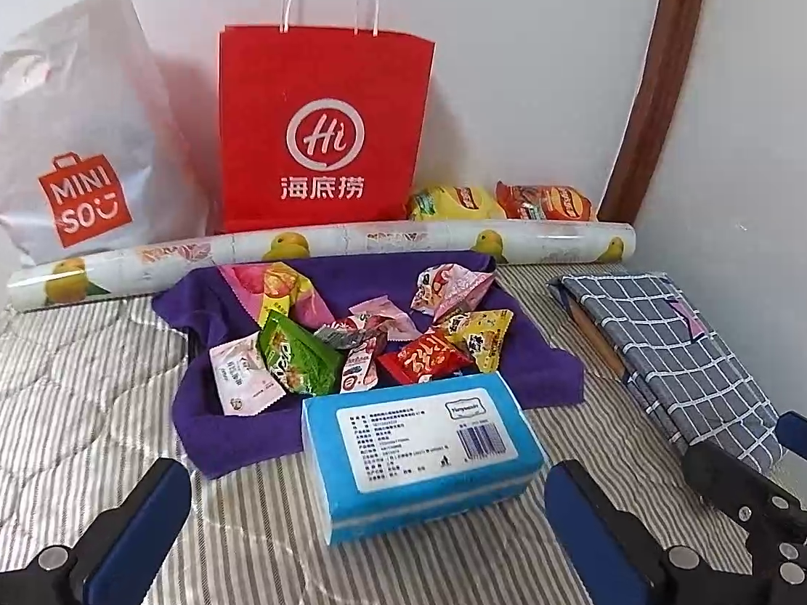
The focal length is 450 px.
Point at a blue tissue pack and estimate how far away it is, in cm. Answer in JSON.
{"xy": [419, 458], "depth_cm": 27.9}
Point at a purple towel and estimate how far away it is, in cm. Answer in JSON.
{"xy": [229, 436], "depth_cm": 30.9}
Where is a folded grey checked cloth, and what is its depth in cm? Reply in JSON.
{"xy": [672, 356], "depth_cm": 45.2}
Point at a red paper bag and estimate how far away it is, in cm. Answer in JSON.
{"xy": [320, 124], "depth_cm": 44.0}
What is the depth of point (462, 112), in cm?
59.5
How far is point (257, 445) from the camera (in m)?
0.32
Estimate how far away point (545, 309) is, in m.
0.53
